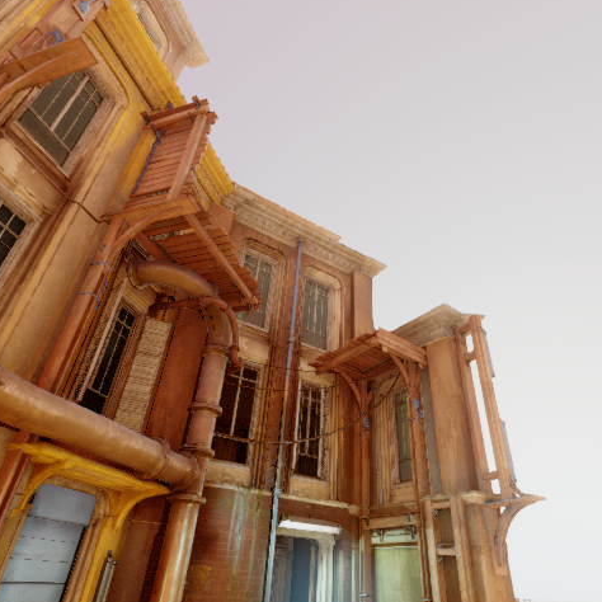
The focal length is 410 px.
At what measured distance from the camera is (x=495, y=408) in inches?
340

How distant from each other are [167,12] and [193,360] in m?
13.5

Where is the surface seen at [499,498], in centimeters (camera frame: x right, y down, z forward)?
(415, 412, 810)

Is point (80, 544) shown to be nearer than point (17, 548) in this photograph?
No

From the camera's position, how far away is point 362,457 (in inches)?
423

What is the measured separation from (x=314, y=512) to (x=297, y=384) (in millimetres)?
3377

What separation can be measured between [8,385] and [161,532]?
4.70 meters

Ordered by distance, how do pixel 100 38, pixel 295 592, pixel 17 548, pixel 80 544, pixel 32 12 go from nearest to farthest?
pixel 17 548 < pixel 80 544 < pixel 32 12 < pixel 100 38 < pixel 295 592

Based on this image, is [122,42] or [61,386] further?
[122,42]

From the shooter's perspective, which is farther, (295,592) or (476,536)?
(295,592)

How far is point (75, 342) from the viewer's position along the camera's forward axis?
6612 mm

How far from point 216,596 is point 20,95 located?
31.4 feet

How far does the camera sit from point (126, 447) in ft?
20.8

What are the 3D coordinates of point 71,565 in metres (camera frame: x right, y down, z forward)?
(-3.73, 4.34, 6.65)

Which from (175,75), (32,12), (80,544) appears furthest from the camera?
(175,75)

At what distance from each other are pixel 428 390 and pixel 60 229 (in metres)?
8.92

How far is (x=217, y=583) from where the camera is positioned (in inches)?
311

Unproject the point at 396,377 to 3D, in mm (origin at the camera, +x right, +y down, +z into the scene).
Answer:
(2595, 2082, 10707)

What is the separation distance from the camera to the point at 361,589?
9.11 metres

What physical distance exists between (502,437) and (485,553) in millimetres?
2239

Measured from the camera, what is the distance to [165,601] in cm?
677

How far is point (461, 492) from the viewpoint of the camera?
26.7ft

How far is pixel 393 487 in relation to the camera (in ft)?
34.4
